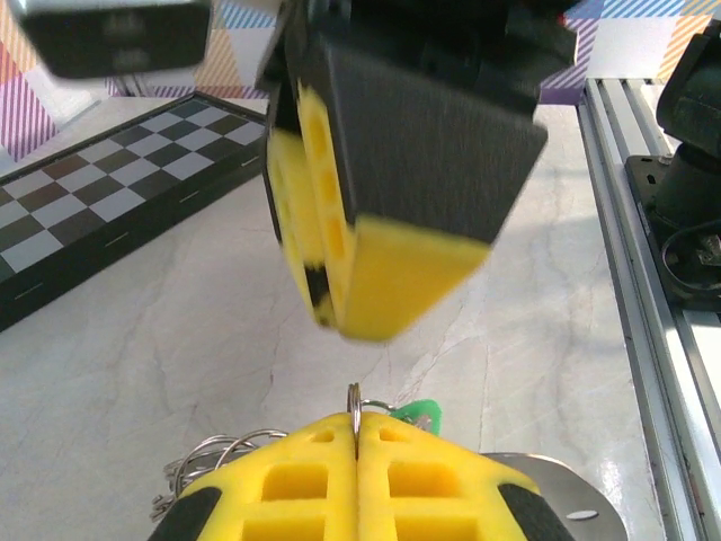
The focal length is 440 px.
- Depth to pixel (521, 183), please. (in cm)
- Approximately 10.2 cm.
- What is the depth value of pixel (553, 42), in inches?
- I'd say 4.1 in.
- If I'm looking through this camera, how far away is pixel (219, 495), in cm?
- The camera is 6.2 cm from pixel (219, 495).
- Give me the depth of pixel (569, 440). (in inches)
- 10.2 in, roughly.
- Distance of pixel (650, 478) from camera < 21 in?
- yep
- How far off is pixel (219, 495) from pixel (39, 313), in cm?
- Roughly 40.2 cm.
